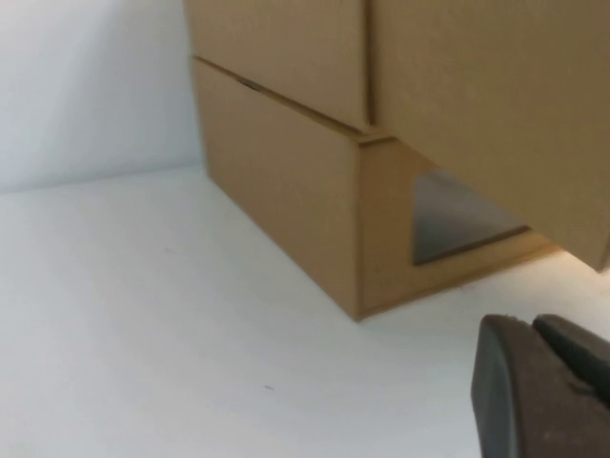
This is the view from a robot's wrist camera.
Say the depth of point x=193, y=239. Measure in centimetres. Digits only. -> 47
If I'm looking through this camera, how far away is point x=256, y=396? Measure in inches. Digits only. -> 12
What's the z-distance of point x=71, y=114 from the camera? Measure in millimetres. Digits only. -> 552
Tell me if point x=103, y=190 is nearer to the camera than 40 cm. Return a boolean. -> False
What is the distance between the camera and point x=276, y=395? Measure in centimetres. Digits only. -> 31
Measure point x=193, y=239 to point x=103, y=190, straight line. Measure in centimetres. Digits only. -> 15
